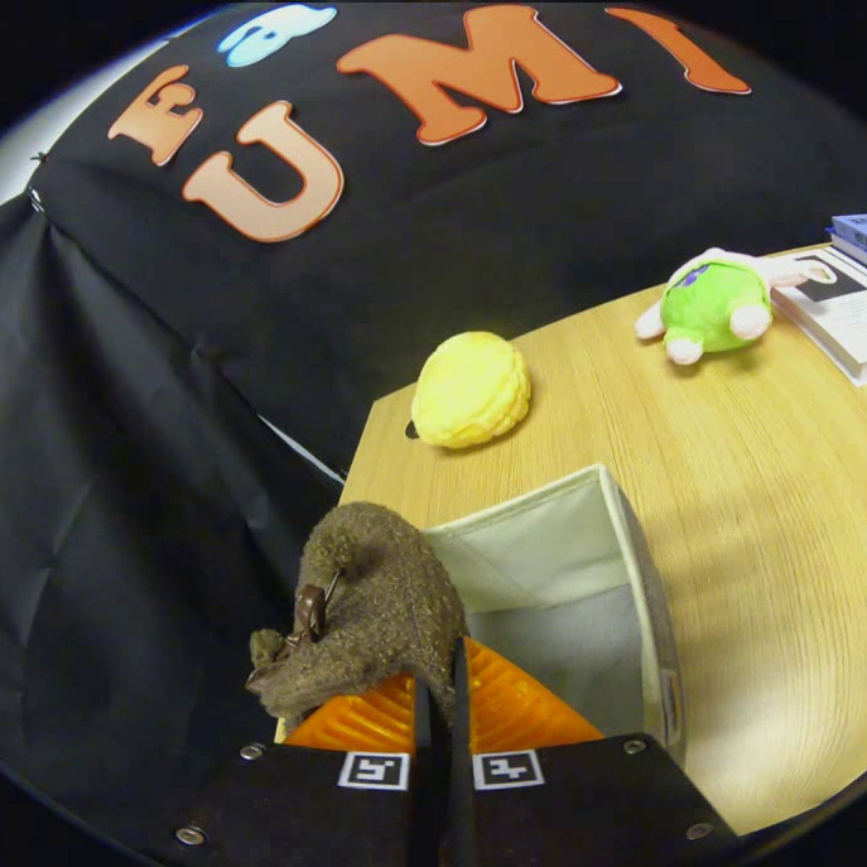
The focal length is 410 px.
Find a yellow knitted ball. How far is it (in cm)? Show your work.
Position in the image: (473, 389)
Edges: (412, 407), (526, 369)
Apparent size = √((526 - 412)² + (407 - 369)²) = 120 px
Physical size ≈ 14.3 cm
Depth = focal length · physical size / apparent size = 410 · 14.3 / 120 = 48.9 cm
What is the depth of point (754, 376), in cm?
33.5
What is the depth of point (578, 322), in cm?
57.4
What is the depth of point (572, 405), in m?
0.47
